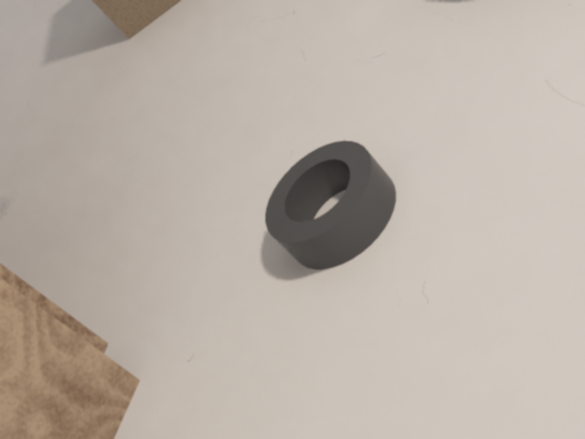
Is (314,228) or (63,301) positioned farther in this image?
(63,301)

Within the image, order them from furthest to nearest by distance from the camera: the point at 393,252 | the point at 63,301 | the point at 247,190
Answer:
the point at 63,301 > the point at 247,190 > the point at 393,252

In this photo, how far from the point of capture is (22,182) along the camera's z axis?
60.1 centimetres

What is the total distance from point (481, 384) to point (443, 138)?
120mm

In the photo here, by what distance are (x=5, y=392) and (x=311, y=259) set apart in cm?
12.7

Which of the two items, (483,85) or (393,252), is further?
(483,85)

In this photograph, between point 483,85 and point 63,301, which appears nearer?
point 483,85

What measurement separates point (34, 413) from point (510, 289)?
0.19 m

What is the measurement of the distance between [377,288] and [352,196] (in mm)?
37

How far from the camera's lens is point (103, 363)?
37.3 cm

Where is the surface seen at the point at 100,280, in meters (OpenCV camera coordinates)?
(-0.099, 0.031, 0.459)

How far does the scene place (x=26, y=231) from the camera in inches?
21.59

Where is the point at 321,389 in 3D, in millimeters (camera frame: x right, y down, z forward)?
(10, 61, 319)

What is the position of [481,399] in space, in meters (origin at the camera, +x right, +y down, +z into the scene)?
(0.058, 0.055, 0.276)

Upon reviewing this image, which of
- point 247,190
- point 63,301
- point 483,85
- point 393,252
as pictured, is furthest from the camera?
point 63,301

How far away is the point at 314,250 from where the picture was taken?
349 millimetres

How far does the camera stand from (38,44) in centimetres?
76.7

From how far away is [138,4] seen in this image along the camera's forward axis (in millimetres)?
629

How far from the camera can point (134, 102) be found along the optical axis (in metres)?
0.57

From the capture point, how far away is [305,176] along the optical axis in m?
0.38

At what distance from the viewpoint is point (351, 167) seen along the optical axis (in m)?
0.36

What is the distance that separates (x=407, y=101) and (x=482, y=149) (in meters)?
0.06

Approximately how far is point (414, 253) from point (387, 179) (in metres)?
0.04
